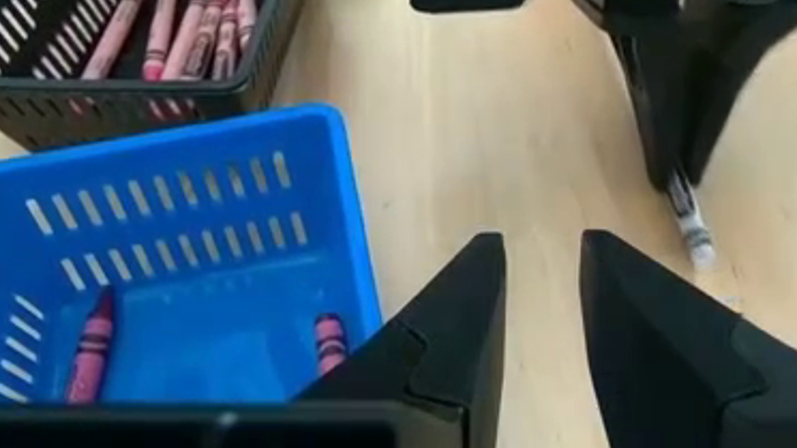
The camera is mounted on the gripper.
**Which side of the fingers is the blue basket @ <200, 215> on, and how far over? (Unit: millimeters)**
99 to the left

**Along the line the hand is pointing, how far ahead of the fingertips does the blue basket @ <200, 215> lie? (Unit: millimeters) Just the number.**
97

